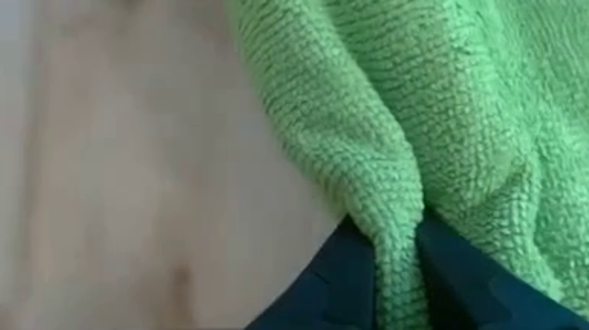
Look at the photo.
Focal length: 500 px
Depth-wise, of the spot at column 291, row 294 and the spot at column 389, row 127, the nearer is the spot at column 291, row 294.
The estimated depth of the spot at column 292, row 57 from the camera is 10.5 centimetres.
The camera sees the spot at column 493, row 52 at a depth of 11.5 centimetres.
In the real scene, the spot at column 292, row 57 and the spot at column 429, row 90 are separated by 3.0 centimetres, point to point.
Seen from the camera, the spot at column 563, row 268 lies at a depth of 10.4 centimetres.
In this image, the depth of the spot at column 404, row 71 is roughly 10.4 centimetres.
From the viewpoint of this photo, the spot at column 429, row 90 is 10.2 centimetres away.
